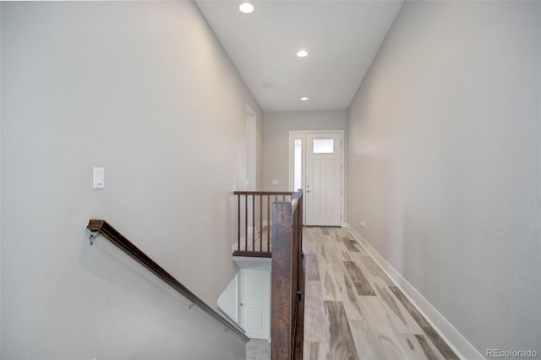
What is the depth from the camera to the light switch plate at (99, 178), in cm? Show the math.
Edges: (98, 167), (98, 189)
Actual size across the line of sight ≈ 12.0 cm
Apparent size = 189 − 167 = 22 px
Focal length ≈ 260 px
Distance from the camera = focal length × actual size ÷ apparent size = 260 × 12.0 ÷ 22 = 141.8 cm
